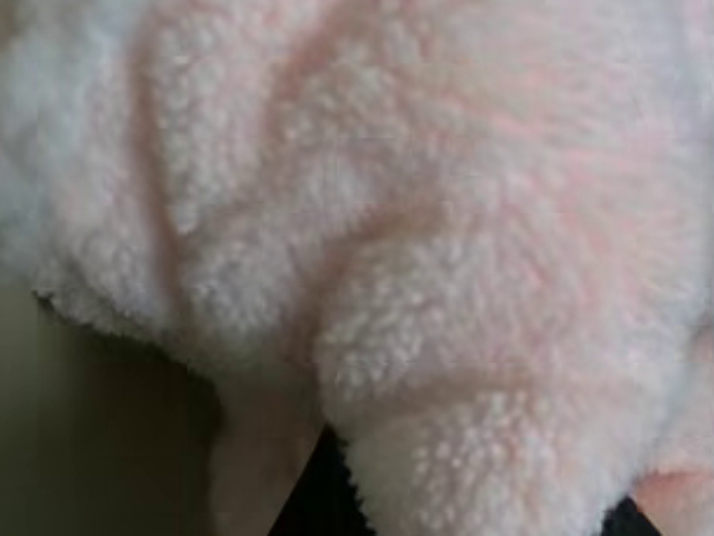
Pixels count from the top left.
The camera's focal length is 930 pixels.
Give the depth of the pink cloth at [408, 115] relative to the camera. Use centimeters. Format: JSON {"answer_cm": 6.6}
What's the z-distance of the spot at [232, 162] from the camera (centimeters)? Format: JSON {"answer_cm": 7.1}
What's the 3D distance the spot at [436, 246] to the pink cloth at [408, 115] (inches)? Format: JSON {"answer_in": 0.4}
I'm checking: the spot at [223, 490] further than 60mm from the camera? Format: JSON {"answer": true}
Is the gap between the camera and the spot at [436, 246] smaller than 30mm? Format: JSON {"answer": false}
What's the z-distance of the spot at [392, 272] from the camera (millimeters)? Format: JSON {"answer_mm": 64}
